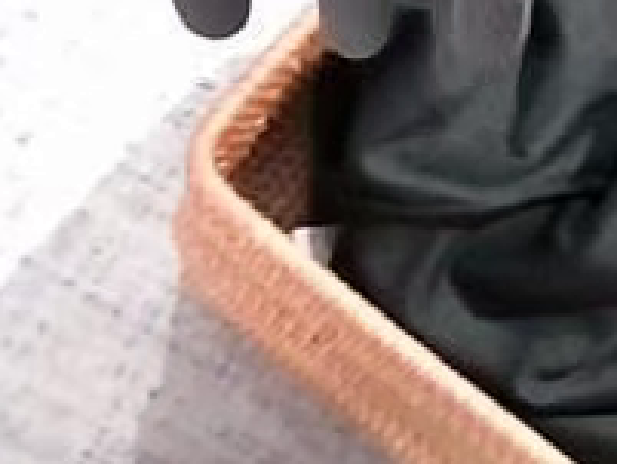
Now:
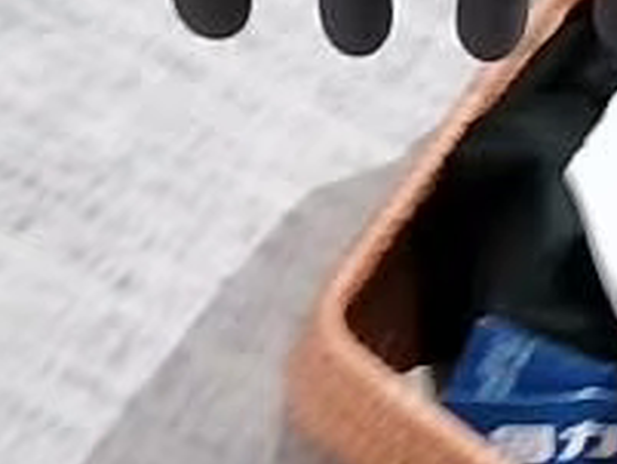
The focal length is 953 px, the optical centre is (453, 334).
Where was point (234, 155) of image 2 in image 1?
[146, 19]
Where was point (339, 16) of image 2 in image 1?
on the gripper
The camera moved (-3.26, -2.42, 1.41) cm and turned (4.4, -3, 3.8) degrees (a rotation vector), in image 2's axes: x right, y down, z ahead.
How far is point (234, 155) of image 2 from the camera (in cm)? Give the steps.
In image 1: (146, 19)
Lens distortion: small
With the camera's turn undone = (146, 19) rotated by (-4.4, 3, -3.8) degrees = (189, 121)
Shift in x = 189 - 234 = -45 px
Pixels from centre = 189 - 453 = -264 px
Depth = (focal length * move right - pixels from centre * move ahead) / shift = (953 * (-3.26) - (-264) * 1.41) / (-45) = (-3106.78 - (-372.24)) / (-45) = -2734.54 / (-45) = 60.8 cm
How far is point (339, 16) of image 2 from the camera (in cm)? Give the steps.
In image 1: it moves with the camera, so can't triangulate
Depth by eye ~ 17.7 cm
